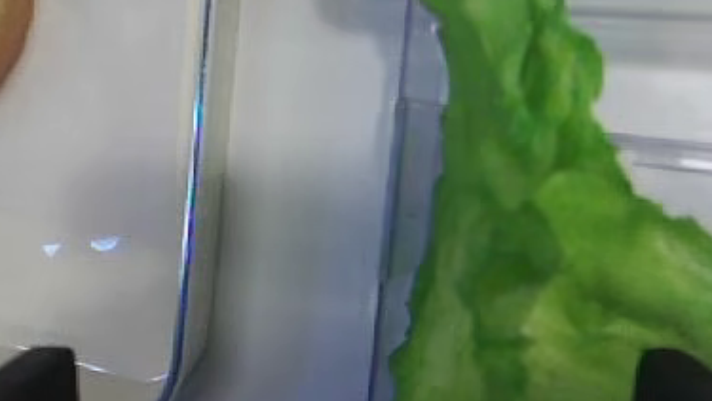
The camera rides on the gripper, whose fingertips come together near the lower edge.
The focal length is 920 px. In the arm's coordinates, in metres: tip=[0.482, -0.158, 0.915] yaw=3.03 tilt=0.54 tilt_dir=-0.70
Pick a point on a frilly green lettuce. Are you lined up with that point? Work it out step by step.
Frilly green lettuce: at (530, 272)
Spot straight below the gripper: (434, 352)
Offset right in the image ~ 0.016 m
Offset up in the image ~ 0.014 m
Image right, in the arm's axes = (cos(yaw), sin(yaw)) = (cos(3.03), sin(3.03)) = (-0.994, 0.111)
Image up, in the arm's axes = (-sin(yaw), cos(yaw)) = (-0.111, -0.994)
Move = offset right * image right + offset up * image up = 0.016 * (-0.994, 0.111) + 0.014 * (-0.111, -0.994) = (-0.017, -0.012) m
New position = tip + move = (0.482, -0.158) + (-0.017, -0.012) = (0.465, -0.170) m
Length of the move = sqrt((-0.017)**2 + (-0.012)**2) = 0.021 m
Lined up (within 0.02 m)? 0.021 >= 0.02, so no
